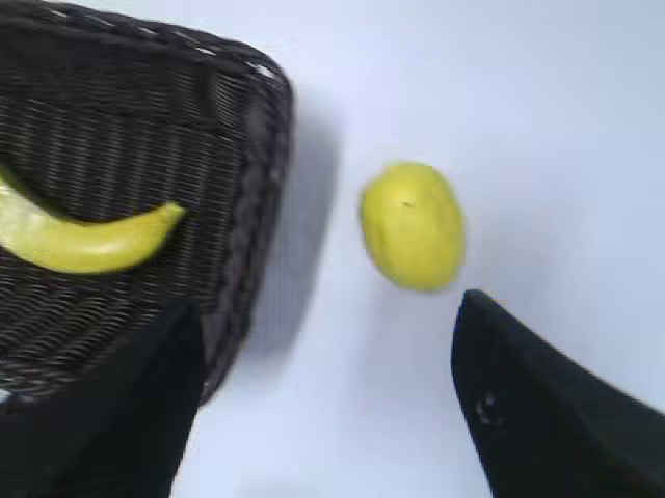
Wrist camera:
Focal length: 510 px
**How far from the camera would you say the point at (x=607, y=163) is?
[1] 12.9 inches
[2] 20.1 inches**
[1]

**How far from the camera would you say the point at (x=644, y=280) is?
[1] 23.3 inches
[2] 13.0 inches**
[2]

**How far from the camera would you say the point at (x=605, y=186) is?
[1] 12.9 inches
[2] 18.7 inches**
[1]

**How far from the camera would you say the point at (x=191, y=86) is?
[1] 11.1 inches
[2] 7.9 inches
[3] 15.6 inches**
[1]

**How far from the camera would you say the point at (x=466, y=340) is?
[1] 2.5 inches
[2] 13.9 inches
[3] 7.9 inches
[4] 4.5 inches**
[4]

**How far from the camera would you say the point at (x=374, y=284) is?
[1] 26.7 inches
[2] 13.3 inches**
[2]

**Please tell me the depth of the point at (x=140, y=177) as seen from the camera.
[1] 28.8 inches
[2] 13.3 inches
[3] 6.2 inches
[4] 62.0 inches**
[2]

